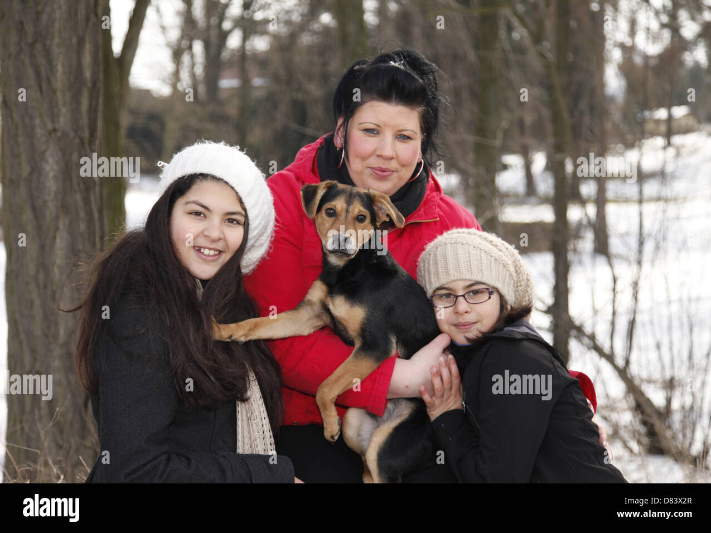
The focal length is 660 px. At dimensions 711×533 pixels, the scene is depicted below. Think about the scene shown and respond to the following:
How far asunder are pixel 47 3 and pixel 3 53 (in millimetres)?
381

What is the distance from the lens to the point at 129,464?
83.6 inches

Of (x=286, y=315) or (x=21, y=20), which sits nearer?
(x=286, y=315)

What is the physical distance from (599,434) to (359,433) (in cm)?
104

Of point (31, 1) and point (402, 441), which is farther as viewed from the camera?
point (31, 1)

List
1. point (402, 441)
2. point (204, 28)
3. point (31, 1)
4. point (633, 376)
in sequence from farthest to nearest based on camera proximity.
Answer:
point (204, 28), point (633, 376), point (31, 1), point (402, 441)

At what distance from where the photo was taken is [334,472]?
2.91 m

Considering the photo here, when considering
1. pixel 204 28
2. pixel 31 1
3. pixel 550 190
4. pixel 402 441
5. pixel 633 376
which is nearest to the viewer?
pixel 402 441

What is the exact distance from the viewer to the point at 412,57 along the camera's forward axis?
11.1ft

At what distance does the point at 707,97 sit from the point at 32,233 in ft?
43.9

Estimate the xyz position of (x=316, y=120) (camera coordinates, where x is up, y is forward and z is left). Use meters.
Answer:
(3.45, 15.48, 0.92)

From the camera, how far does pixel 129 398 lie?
2.15m

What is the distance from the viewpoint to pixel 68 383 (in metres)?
3.87

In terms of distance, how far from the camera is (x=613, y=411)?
6.77 meters

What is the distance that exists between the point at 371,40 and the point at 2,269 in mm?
9078

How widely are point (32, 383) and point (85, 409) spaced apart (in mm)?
334

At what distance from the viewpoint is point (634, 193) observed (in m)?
7.78

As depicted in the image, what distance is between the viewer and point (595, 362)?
25.4 feet

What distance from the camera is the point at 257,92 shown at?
18071 millimetres

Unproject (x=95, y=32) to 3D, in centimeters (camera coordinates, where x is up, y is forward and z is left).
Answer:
(136, 381, 151)

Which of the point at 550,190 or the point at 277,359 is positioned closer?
the point at 277,359

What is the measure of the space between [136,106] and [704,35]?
15.2 metres

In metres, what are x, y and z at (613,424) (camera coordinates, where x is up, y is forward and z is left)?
(-1.58, 6.55, -2.58)
